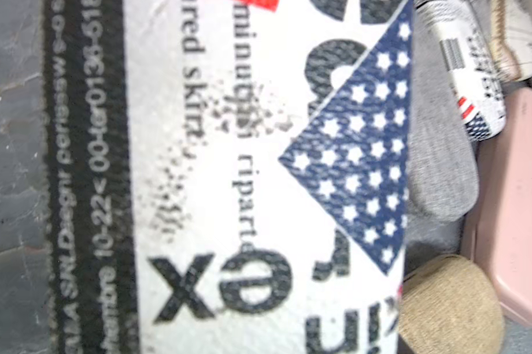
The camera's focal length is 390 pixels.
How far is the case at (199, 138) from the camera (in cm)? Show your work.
Physical size ≈ 5.3 cm
Opposite edges: (45, 138), (407, 138)
Size in pixels = 407 - 45 = 362 px
Depth = focal length * physical size / size in pixels = 390 * 5.3 / 362 = 5.7 cm
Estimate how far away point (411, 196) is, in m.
0.258
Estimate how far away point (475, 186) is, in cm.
26.5
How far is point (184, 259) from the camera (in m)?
0.055
